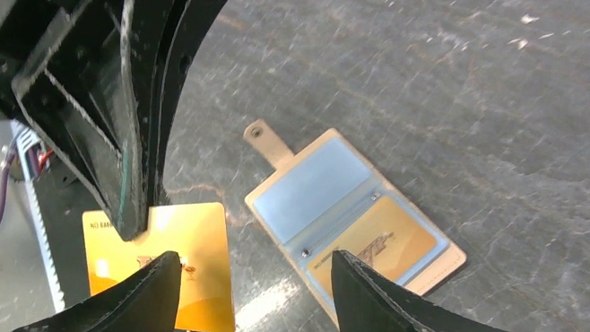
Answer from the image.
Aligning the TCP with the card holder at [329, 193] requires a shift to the right.
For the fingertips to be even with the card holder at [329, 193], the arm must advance 136 mm.
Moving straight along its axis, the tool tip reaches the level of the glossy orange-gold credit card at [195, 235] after 14 mm.
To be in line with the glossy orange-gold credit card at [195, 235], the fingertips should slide 26 mm to the left.
